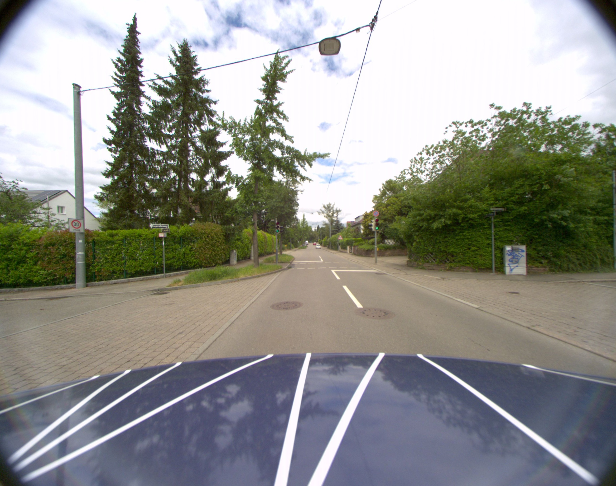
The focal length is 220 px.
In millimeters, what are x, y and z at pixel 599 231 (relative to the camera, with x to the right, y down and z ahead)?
(10979, -546, 8190)

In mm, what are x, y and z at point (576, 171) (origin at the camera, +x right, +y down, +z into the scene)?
(8831, -2427, 7149)

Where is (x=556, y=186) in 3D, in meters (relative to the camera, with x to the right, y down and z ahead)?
(8.96, -2.11, 7.82)

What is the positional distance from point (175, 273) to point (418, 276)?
12.9m

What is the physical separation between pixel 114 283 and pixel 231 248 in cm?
683

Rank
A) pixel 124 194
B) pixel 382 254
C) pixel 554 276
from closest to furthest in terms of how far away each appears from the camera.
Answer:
pixel 554 276 → pixel 124 194 → pixel 382 254

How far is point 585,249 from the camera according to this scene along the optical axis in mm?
8180

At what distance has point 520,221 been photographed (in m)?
8.73

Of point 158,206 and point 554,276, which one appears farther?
point 158,206

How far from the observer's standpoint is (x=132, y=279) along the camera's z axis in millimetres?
11158

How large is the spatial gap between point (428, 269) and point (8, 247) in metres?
19.8

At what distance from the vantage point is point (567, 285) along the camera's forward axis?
7223mm

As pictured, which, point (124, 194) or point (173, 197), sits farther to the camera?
point (173, 197)

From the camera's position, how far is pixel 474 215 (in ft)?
30.9

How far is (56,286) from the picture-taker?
10.1 meters

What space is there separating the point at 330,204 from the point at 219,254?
68343 millimetres

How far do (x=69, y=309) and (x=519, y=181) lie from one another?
54.7 feet

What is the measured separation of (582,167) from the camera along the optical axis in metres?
7.21

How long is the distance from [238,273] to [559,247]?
1375cm

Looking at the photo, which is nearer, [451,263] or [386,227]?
[451,263]

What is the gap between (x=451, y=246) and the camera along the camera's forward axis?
10.1 meters

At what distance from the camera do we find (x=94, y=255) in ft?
33.4

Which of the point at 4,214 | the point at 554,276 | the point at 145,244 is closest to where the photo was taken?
the point at 554,276
